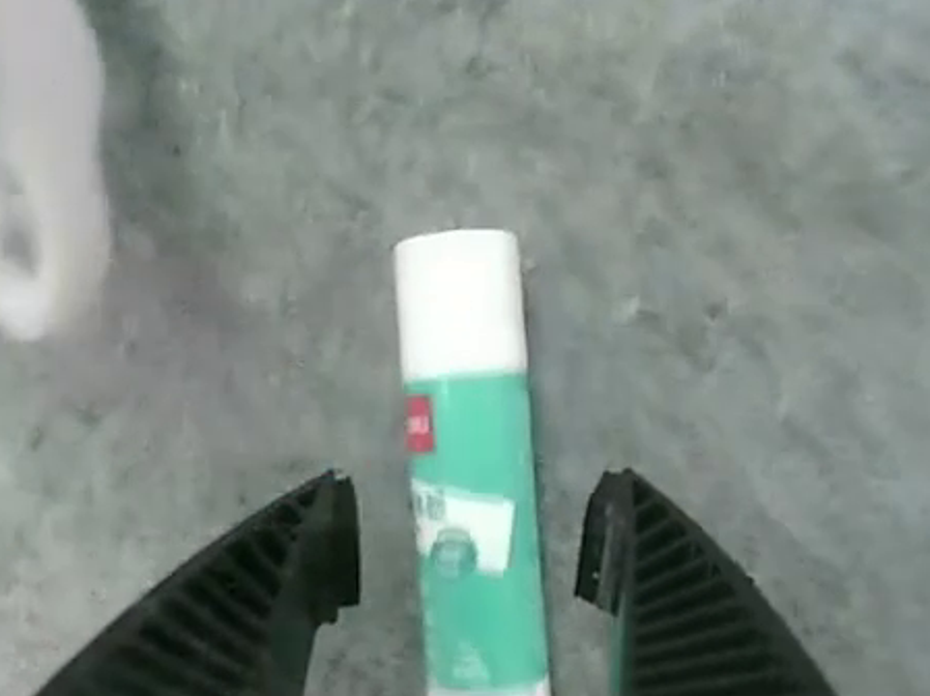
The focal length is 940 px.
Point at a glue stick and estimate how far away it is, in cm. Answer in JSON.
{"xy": [467, 375], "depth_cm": 14.5}
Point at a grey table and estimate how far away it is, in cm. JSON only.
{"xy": [852, 146], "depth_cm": 14.8}
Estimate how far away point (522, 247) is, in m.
0.158
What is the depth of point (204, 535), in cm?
17.1
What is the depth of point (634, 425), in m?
0.155
